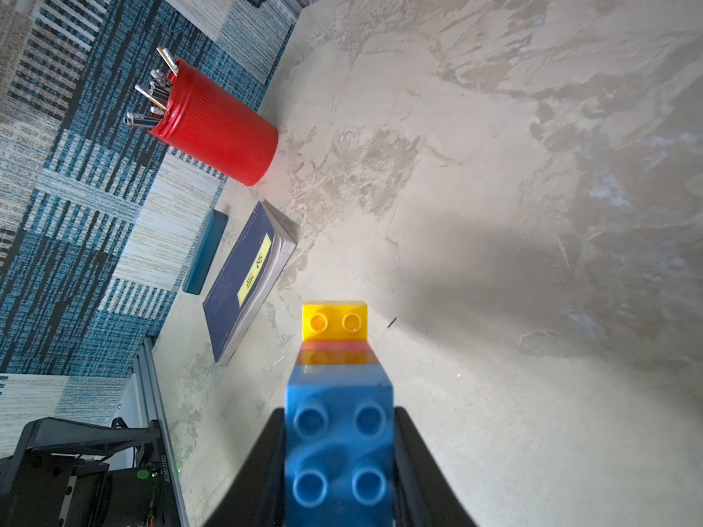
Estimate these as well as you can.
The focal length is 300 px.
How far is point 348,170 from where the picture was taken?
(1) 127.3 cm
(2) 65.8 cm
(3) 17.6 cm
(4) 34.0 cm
4
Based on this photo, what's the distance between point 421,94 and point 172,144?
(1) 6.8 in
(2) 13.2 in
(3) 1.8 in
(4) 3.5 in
2
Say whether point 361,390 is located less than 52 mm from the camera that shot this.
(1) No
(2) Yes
1
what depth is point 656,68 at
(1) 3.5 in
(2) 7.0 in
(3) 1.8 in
2
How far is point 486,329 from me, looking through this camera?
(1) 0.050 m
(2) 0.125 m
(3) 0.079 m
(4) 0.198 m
4
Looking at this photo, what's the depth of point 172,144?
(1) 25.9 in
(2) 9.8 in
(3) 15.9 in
3
